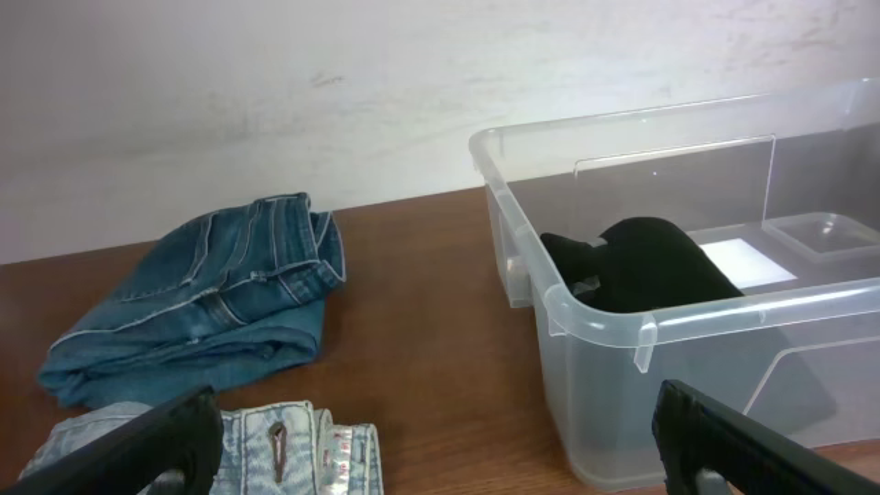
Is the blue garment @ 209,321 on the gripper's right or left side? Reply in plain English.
Compared with the jaws, the blue garment @ 209,321 is off to the left.
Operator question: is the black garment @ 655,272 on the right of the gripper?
yes
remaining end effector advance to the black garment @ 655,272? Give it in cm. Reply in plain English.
The remaining forward travel before the fingers are even with the black garment @ 655,272 is 20.1 centimeters.
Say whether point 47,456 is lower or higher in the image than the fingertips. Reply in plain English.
In the image, point 47,456 appears lower than the fingertips.
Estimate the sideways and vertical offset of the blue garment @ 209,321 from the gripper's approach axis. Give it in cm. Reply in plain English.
The alignment correction needed for the blue garment @ 209,321 in the gripper frame is 17.8 centimeters left and 12.8 centimeters down.
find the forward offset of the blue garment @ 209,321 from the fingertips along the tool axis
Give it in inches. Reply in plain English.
In the pointing direction, the distance still to close between the jaws and the blue garment @ 209,321 is 8.3 inches.
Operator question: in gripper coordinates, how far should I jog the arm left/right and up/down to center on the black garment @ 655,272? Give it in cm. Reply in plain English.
The in-plane displacement from the gripper axis to the black garment @ 655,272 amounts to 14.9 centimeters right and 8.0 centimeters down.
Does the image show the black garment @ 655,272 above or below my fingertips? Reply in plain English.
In the image, the black garment @ 655,272 is above the fingertips.
